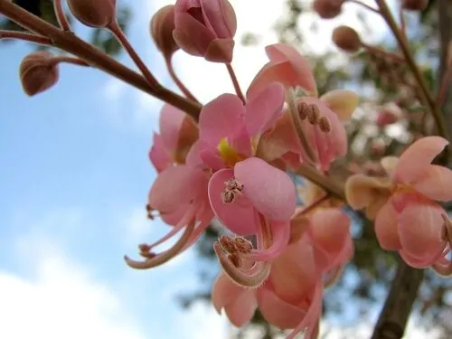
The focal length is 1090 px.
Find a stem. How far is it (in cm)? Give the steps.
Position in the image: (132, 52)
Opposite edges: (111, 23), (155, 85)
Size in the image = sqrt((155 - 111)^2 + (85 - 23)^2) = 76 px
Actual size ≈ 1.3 cm
Depth = focal length * actual size / size in the image = 1090 * 1.3 / 76 = 18.6 cm
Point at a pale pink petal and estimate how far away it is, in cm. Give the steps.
Position in the image: (420, 228)
Opposite edges: (412, 194), (431, 262)
Size in the image = sqrt((431 - 412)^2 + (262 - 194)^2) = 71 px
Actual size ≈ 1.3 cm
Depth = focal length * actual size / size in the image = 1090 * 1.3 / 71 = 20.0 cm
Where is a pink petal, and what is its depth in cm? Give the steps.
Position in the image: (231, 210)
Opposite edges: (212, 175), (249, 234)
Size in the image = sqrt((249 - 212)^2 + (234 - 175)^2) = 70 px
Actual size ≈ 1.1 cm
Depth = focal length * actual size / size in the image = 1090 * 1.1 / 70 = 17.1 cm
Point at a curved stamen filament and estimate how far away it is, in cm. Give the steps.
Position in the image: (164, 254)
Opposite edges: (132, 268), (193, 228)
Size in the image = sqrt((193 - 132)^2 + (268 - 228)^2) = 73 px
Actual size ≈ 1.3 cm
Depth = focal length * actual size / size in the image = 1090 * 1.3 / 73 = 19.4 cm
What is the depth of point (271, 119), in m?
0.184
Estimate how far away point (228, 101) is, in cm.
18.5
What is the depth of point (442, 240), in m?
0.190
